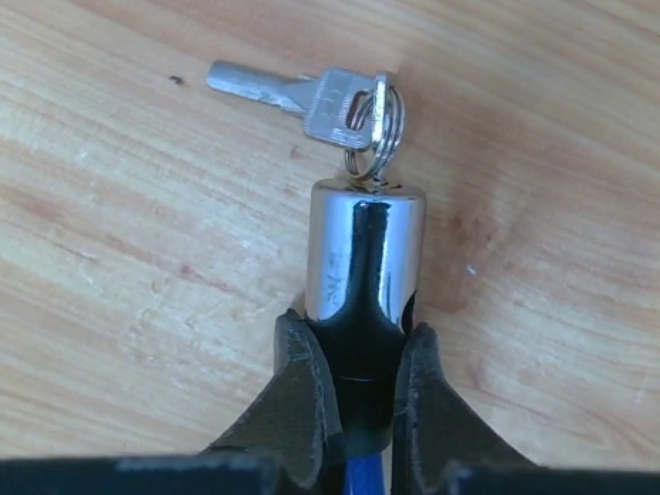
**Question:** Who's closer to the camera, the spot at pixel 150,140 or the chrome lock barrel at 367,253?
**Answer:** Going with the chrome lock barrel at 367,253.

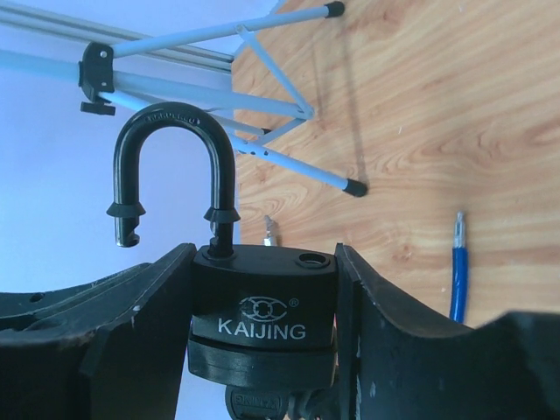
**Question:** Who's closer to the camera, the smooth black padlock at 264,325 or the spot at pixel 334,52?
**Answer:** Going with the smooth black padlock at 264,325.

